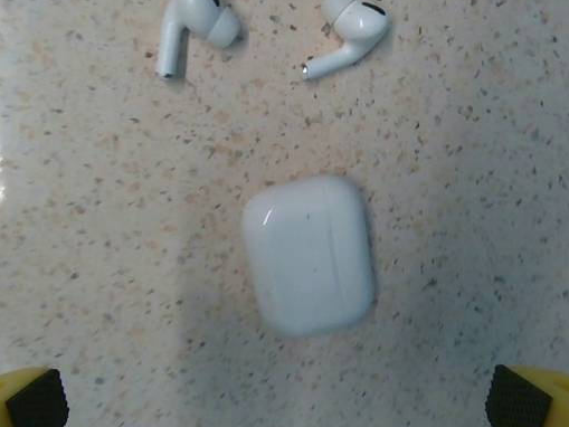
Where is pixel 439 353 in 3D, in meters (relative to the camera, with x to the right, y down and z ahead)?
(0.070, 0.064, 0.199)

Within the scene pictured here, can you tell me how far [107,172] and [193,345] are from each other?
0.077m

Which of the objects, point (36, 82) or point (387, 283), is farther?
point (387, 283)

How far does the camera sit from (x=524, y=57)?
0.553 feet

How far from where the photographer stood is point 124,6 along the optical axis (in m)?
0.139

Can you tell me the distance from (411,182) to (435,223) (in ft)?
0.068

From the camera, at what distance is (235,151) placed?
15.8cm

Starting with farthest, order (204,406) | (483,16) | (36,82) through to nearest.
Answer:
(204,406) → (483,16) → (36,82)

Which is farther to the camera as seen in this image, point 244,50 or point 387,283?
point 387,283

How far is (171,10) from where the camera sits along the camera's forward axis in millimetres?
136

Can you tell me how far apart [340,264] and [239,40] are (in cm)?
8.8

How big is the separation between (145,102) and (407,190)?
10.3cm

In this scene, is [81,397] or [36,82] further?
[81,397]

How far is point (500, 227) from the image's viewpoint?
0.612 feet

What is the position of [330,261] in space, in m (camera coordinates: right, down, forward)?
(0.017, 0.018, 0.168)

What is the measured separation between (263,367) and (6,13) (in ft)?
0.517

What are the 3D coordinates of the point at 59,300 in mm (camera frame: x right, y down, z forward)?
(-85, 33, 160)

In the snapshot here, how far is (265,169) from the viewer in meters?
0.162

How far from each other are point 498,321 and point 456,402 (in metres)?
0.045

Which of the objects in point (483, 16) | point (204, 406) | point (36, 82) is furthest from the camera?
point (204, 406)

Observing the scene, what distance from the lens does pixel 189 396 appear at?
0.594 ft

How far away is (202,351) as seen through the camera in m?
0.177

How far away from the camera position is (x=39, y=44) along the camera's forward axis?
137mm
